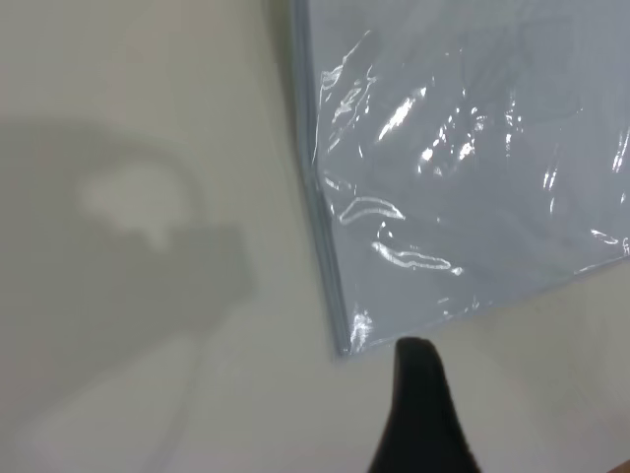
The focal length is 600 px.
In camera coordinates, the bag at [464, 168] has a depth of 15.6 inches.
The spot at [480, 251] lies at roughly 16.0 inches from the camera.
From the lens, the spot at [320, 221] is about 14.1 inches away.
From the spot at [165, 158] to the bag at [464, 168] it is 7.5 inches.
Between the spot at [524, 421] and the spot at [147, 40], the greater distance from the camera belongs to the spot at [524, 421].
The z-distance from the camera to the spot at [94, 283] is 12.2 inches.
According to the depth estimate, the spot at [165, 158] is 12.6 inches from the camera.
